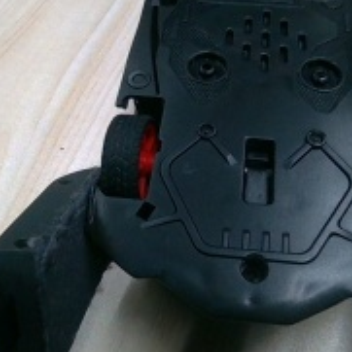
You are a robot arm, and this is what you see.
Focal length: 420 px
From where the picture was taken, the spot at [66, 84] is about 15.3 cm away.
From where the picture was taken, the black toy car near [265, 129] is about 8.1 cm away.
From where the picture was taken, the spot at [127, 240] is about 7.5 cm away.
